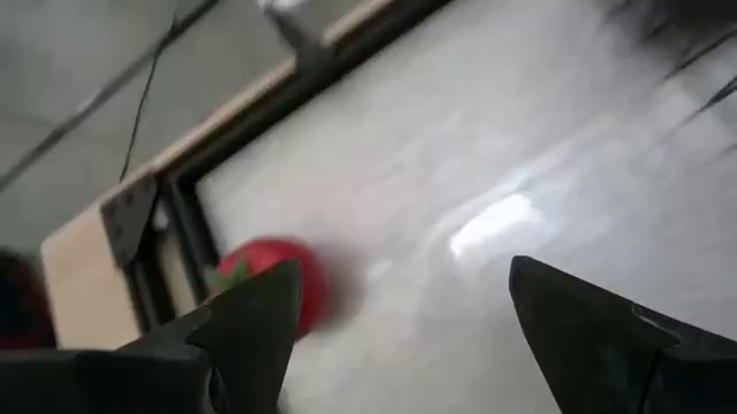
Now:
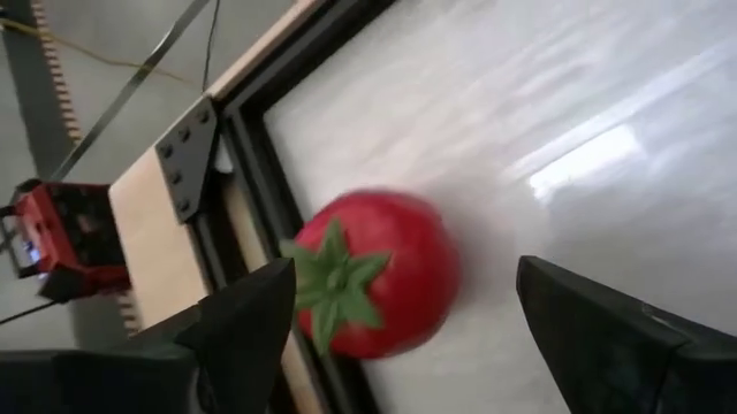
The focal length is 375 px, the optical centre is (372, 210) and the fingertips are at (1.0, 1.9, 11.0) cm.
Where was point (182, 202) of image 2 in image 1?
[120, 253]
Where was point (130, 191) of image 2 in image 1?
[66, 244]
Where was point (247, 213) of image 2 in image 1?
[178, 262]
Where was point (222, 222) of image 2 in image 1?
[154, 270]
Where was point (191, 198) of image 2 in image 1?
[128, 250]
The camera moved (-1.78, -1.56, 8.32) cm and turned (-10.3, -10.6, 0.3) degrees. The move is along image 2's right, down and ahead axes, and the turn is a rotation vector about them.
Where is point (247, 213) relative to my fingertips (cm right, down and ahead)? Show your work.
Match in image 1: (178, 262)
Lens distortion: small
Corrected for the turn = (178, 262) rotated by (10.3, 10.6, -0.3) degrees = (261, 194)
Shift in y = 194 - 213 = -19 px
Pixels from centre = 194 - 210 = -16 px
Depth = (focal length * move down - pixels from centre * move ahead) / shift = (375 * (-1.56) - (-16) * 8.32) / (-19) = (-585 - (-133.12)) / (-19) = -451.88 / (-19) = 23.8 cm
Right of the camera = (x - centre x) * depth / focal length = (247 - 372) * 23.8 / 375 = -7.9 cm
Down from the camera = (y - centre y) * depth / focal length = (213 - 210) * 23.8 / 375 = 0.2 cm
From the fingertips = (right, down, depth) - fingertips = (-7.9, 0.2, 23.8) - (1.0, 1.9, 11.0) = (-8.9, -1.7, 12.8) cm
Between the fingers? no
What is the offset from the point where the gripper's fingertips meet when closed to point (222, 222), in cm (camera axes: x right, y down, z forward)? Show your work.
Match in image 1: (154, 270)
Lens distortion: small
Corrected for the turn = (154, 270) rotated by (10.3, 10.6, -0.3) degrees = (241, 201)
Shift in y = 201 - 222 = -21 px
Pixels from centre = 201 - 210 = -9 px
Depth = (focal length * move down - pixels from centre * move ahead) / shift = (375 * (-1.56) - (-9) * 8.32) / (-21) = (-585 - (-74.88)) / (-21) = -510.12 / (-21) = 24.3 cm
Right of the camera = (x - centre x) * depth / focal length = (222 - 372) * 24.3 / 375 = -9.7 cm
Down from the camera = (y - centre y) * depth / focal length = (222 - 210) * 24.3 / 375 = 0.8 cm
From the fingertips = (right, down, depth) - fingertips = (-9.7, 0.8, 24.3) - (1.0, 1.9, 11.0) = (-10.7, -1.1, 13.3) cm
Between the fingers? no
